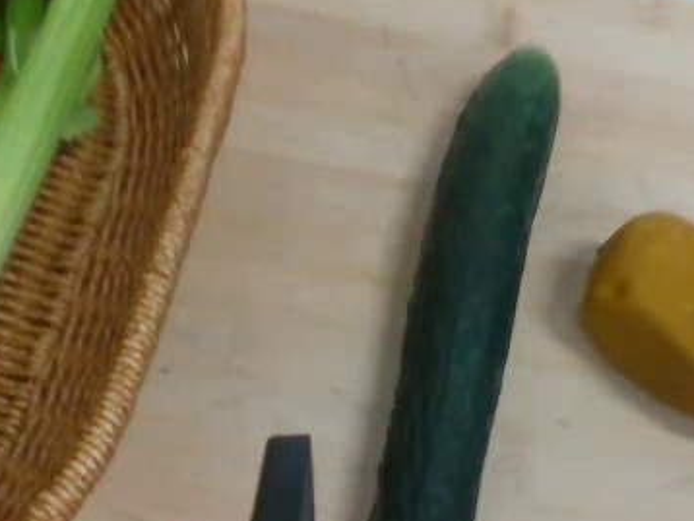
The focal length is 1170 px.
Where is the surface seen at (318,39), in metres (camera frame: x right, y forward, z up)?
(-0.012, 0.497, 0.092)

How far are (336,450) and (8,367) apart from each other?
116 millimetres

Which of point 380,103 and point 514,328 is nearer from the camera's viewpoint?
point 514,328

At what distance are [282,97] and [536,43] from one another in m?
0.11

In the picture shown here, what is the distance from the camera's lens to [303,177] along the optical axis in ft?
1.51

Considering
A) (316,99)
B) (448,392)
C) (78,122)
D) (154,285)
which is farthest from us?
(316,99)

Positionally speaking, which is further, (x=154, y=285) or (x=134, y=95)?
(x=134, y=95)

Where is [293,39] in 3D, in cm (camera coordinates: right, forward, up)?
(-2.2, 49.6, 9.2)

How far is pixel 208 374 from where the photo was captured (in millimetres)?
418

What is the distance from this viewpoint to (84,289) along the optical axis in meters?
0.42

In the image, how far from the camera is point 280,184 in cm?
46.0

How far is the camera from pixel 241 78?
1.588 ft

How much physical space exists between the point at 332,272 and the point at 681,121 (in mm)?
165

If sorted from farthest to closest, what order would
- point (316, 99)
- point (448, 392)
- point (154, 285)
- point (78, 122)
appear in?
point (316, 99)
point (78, 122)
point (448, 392)
point (154, 285)

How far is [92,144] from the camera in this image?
452 mm

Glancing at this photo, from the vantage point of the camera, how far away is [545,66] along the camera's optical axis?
461 millimetres

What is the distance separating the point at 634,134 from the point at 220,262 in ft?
0.59

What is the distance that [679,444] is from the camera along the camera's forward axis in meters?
0.42

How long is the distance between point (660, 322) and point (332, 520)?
13.0 cm

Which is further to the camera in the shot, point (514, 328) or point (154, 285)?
point (514, 328)

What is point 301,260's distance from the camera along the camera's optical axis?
1.454 ft

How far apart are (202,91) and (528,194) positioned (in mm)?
124

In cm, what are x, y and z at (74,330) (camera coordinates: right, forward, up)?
(-9.5, 41.3, -2.5)
